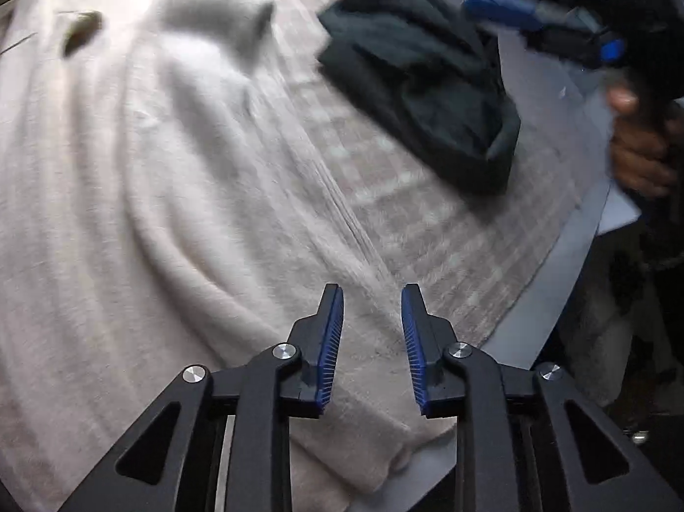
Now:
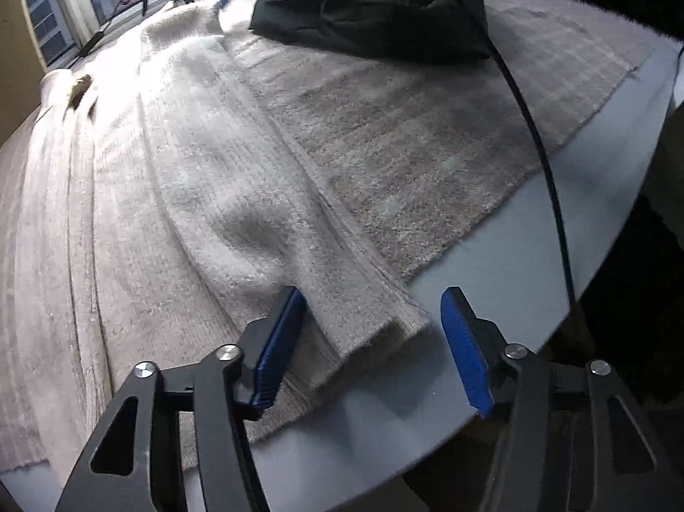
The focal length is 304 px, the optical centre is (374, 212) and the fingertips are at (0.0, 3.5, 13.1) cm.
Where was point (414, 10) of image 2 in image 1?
[482, 149]
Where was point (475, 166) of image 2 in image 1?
[483, 303]
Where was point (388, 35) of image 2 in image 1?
[452, 157]
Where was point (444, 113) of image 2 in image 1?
[473, 250]
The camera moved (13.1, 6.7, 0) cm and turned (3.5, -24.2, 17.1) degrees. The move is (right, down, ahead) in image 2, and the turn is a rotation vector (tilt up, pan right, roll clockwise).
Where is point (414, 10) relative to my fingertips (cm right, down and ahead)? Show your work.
Same point in image 1: (482, 149)
Lens distortion: significant, but it mostly cancels in the depth
With the camera's turn undone = (482, 149) rotated by (-3.5, 24.2, -17.1) degrees = (628, 95)
Shift in x = 628 - 414 = 214 px
Pixels from centre = 628 - 374 = 254 px
Depth = (focal length * move right - pixels from centre * move ahead) / shift = (304 * 13.1 - 254 * 0) / 214 = (3982.4 - 0) / 214 = 3982.4 / 214 = 18.6 cm
Right of the camera ≈ 3.0 cm
Down from the camera ≈ -14.8 cm
From the fingertips = (right, down, depth) - fingertips = (3.0, -14.8, 18.6) - (0.0, 3.5, 13.1) = (3.0, -18.3, 5.5) cm
Between the fingers? no
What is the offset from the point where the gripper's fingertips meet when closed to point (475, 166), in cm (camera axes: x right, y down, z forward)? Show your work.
Same point in image 1: (483, 303)
Lens distortion: small
With the camera's turn undone = (483, 303) rotated by (-3.5, 24.2, -17.1) degrees = (708, 285)
Shift in x = 708 - 475 = 233 px
Pixels from centre = 708 - 374 = 334 px
Depth = (focal length * move right - pixels from centre * move ahead) / shift = (304 * 13.1 - 334 * 0) / 233 = (3982.4 - 0) / 233 = 3982.4 / 233 = 17.1 cm
Right of the camera ≈ 5.9 cm
Down from the camera ≈ -2.7 cm
From the fingertips = (right, down, depth) - fingertips = (5.9, -2.7, 17.1) - (0.0, 3.5, 13.1) = (5.9, -6.2, 4.0) cm
Between the fingers? no
